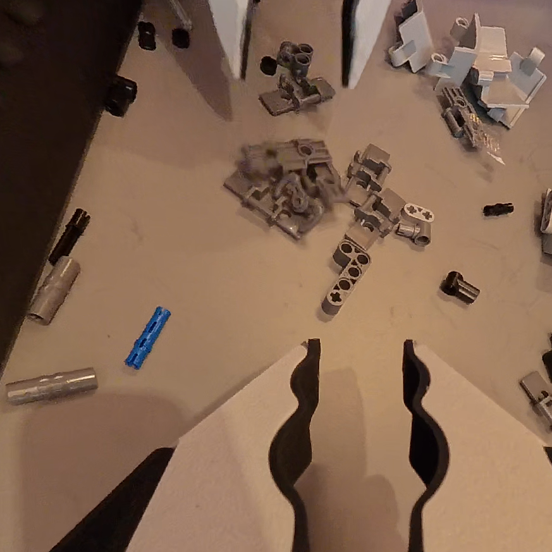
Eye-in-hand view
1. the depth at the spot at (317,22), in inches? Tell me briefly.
12.0 inches, roughly.
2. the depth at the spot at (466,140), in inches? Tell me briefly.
11.2 inches, roughly.
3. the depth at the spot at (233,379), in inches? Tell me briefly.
7.3 inches, roughly.
